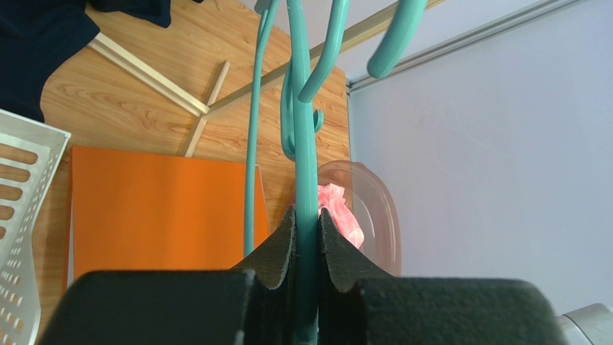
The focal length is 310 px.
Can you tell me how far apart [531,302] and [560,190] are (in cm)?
82.2

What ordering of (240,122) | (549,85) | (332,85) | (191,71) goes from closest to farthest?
(191,71) < (240,122) < (549,85) < (332,85)

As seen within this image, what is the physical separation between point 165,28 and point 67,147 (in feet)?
0.91

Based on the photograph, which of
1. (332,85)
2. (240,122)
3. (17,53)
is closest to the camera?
(17,53)

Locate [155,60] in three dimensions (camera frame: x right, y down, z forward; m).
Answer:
(-0.270, -0.200, 0.538)

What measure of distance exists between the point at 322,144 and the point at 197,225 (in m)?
0.45

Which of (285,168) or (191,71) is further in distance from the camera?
(285,168)

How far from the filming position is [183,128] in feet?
1.82

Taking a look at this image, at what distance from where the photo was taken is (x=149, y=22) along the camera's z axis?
54.0 cm

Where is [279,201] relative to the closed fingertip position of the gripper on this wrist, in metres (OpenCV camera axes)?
(-0.070, 0.039, 0.555)

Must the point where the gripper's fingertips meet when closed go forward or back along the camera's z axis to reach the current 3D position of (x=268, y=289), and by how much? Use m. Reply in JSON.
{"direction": "back", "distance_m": 0.108}

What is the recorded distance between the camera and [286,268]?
0.262 feet

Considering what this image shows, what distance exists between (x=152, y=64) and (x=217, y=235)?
1.032 ft

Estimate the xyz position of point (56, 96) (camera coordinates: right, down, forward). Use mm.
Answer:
(-351, -109, 424)

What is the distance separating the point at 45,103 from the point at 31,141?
62 mm

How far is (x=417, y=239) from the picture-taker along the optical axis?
84.7 cm

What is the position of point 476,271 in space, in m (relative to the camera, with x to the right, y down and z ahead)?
(0.399, 0.232, 0.742)

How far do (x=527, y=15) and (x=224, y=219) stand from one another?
85.5 cm

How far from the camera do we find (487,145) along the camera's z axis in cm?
77.8

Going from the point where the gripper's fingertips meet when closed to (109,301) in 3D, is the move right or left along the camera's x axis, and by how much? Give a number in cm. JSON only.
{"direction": "left", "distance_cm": 2.1}

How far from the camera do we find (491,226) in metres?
0.74

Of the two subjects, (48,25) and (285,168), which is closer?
(48,25)

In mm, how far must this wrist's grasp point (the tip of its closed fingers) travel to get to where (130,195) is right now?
383

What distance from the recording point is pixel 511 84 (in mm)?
768

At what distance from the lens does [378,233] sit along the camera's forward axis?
88.7cm

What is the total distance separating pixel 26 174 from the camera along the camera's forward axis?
1.261ft

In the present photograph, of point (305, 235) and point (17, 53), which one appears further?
point (17, 53)
